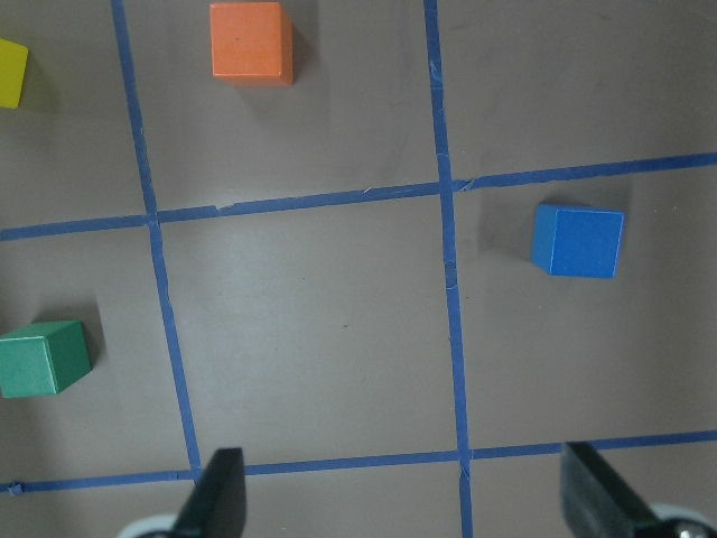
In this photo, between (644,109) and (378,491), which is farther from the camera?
(378,491)

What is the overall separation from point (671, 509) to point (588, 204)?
29.1cm

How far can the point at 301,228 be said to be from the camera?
433 mm

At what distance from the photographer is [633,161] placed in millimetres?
410

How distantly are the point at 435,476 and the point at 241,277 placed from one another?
24.9 centimetres

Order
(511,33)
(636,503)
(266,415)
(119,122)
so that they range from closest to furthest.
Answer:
(636,503) < (511,33) < (119,122) < (266,415)

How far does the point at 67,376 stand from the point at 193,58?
0.278 m

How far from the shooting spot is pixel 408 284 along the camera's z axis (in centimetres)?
43.8

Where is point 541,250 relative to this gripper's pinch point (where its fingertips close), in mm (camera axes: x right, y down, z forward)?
(128, -72, 242)

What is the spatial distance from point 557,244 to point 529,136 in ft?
0.307

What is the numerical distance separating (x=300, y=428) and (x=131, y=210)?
23.9 cm

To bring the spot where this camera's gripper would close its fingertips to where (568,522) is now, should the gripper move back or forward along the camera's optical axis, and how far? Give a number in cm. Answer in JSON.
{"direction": "back", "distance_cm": 1.9}

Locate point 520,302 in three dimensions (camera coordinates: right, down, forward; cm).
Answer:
(13.3, 2.8, 43.6)

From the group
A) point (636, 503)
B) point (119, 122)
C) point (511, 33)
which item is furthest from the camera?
point (119, 122)

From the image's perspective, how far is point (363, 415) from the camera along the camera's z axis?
0.463m

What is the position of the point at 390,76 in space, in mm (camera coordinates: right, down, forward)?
(23, -150, 406)

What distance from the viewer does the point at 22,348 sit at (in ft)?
1.343

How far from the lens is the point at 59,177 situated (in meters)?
0.434

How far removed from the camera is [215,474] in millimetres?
129

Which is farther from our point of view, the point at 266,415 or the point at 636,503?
the point at 266,415

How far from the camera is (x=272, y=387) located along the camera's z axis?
1.515ft

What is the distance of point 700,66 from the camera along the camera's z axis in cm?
39.4

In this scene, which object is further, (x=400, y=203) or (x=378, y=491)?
(x=378, y=491)

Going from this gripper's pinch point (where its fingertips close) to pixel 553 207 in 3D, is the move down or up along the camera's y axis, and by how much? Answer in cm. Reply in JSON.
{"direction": "up", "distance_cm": 10.3}

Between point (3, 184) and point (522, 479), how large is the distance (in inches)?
20.37

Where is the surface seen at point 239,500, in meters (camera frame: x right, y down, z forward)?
(-0.033, 0.062, 0.140)

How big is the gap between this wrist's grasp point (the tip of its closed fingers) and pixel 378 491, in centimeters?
34.9
